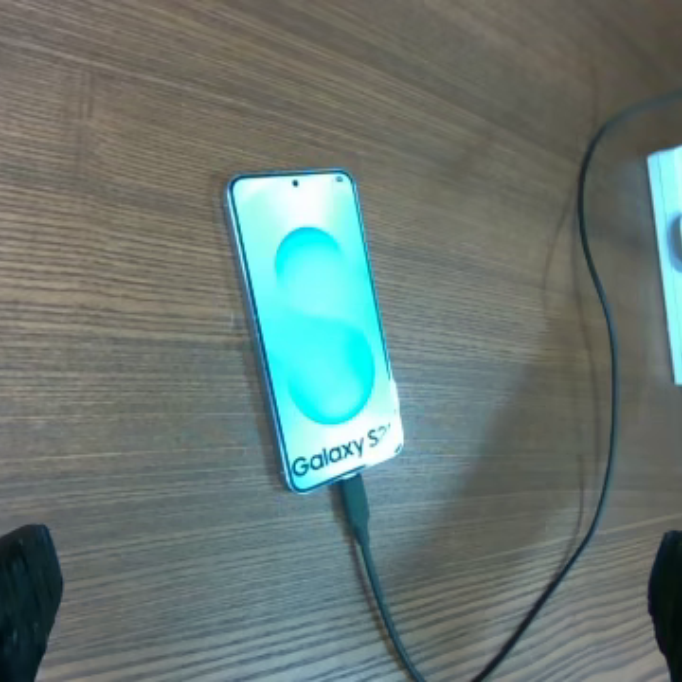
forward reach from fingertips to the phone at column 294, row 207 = 0.211 meters
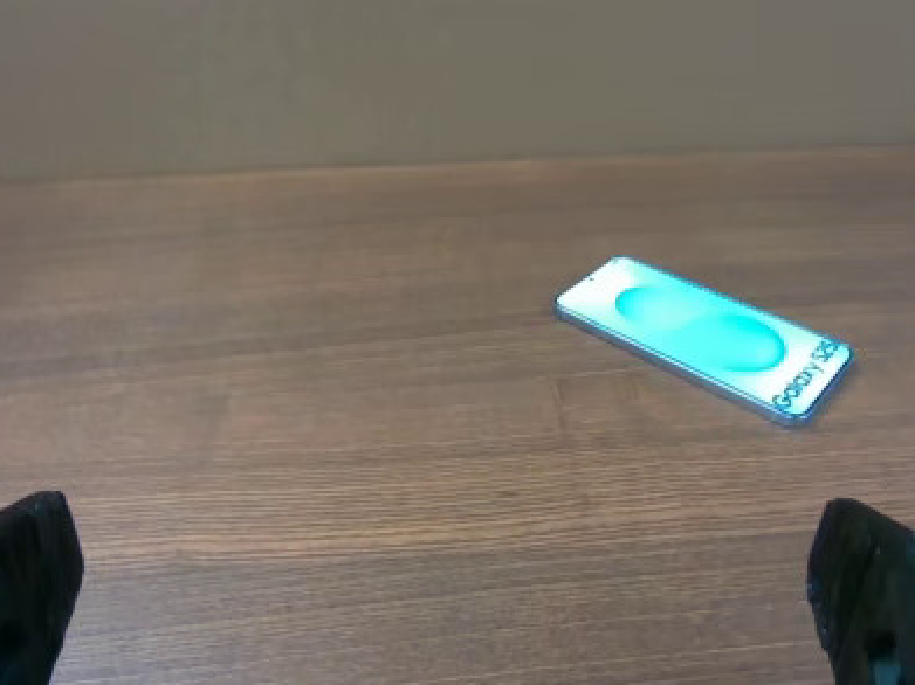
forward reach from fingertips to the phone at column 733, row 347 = 0.261 meters
